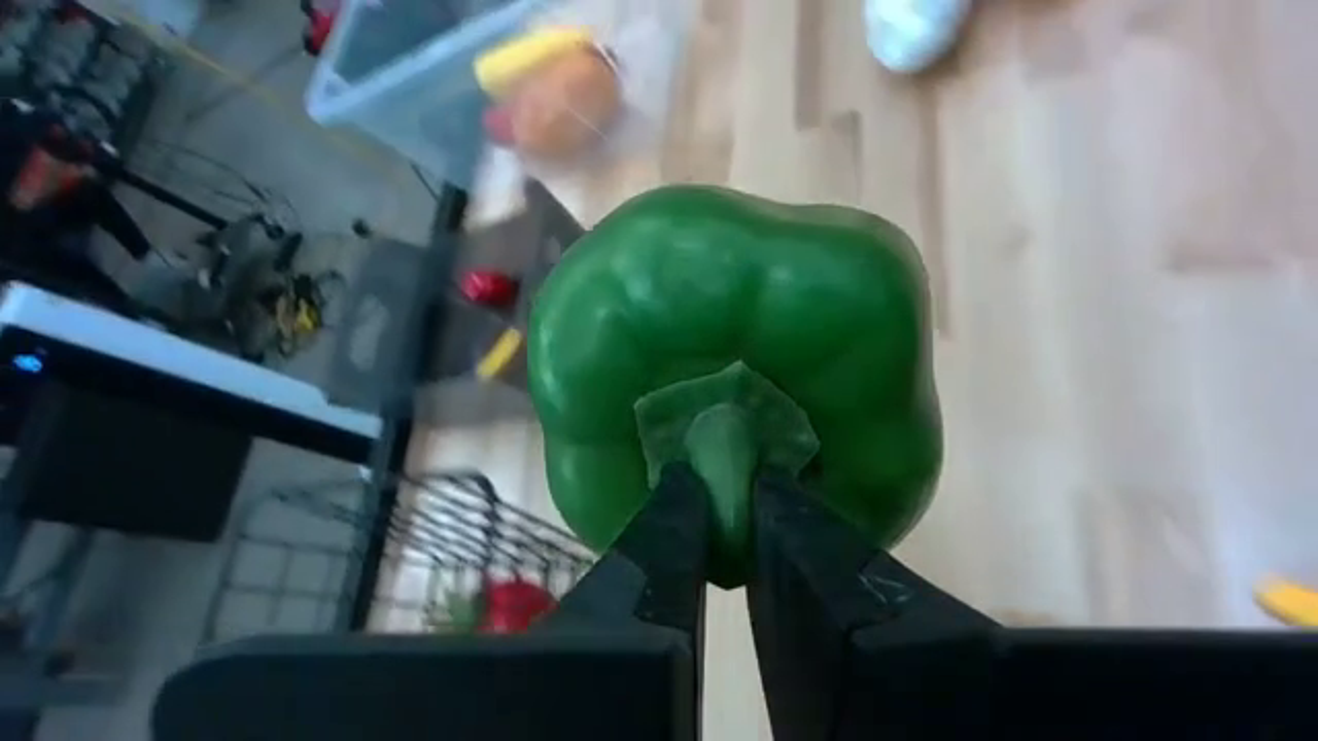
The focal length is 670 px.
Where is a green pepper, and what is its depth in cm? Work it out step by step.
Location: (730, 338)
Endpoints: (533, 401), (929, 365)
Size in pixels = sqrt((929 - 533)**2 + (401 - 365)**2) = 398 px
True size ~ 7.0 cm
Distance = focal length * true size / size in pixels = 670 * 7.0 / 398 = 11.8 cm
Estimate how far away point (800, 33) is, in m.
0.451
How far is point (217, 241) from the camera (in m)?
3.322
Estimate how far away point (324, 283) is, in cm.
267.9
